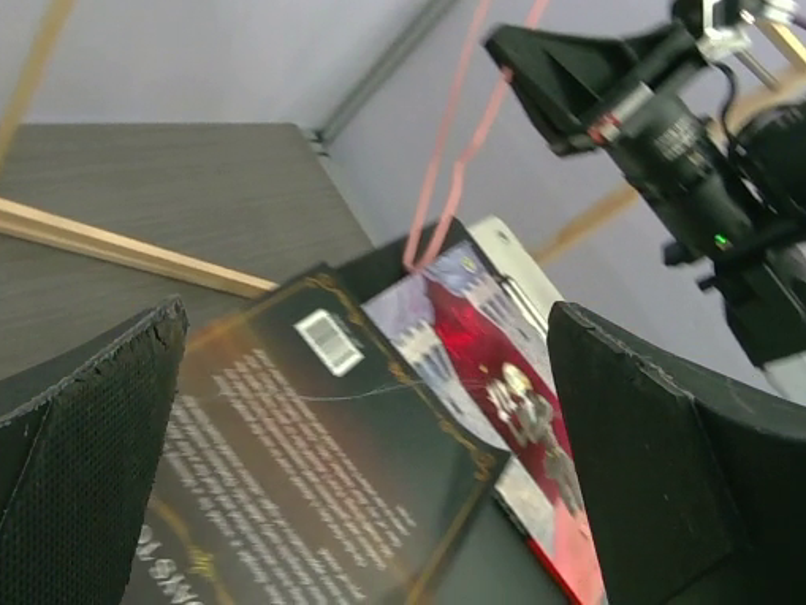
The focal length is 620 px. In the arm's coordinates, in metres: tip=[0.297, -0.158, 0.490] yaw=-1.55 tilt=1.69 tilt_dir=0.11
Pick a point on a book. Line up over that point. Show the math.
Book: at (319, 479)
Going straight down, the gripper lands at: (172, 487)
Error right in the picture ~ 0.057 m
Error up in the picture ~ 0.019 m
Picture right, in the arm's axes = (cos(yaw), sin(yaw)) = (cos(-1.55), sin(-1.55)) = (0.021, -1.000)
Picture up, in the arm's axes = (-sin(yaw), cos(yaw)) = (1.000, 0.021)
Move = error right * picture right + error up * picture up = 0.057 * (0.021, -1.000) + 0.019 * (1.000, 0.021) = (0.020, -0.057) m
New position = tip + move = (0.297, -0.158) + (0.020, -0.057) = (0.317, -0.215) m
Distance to move = sqrt(0.020**2 + (-0.057)**2) = 0.060 m
Lined up before the move (within 0.02 m)? 0.060 >= 0.02, so no
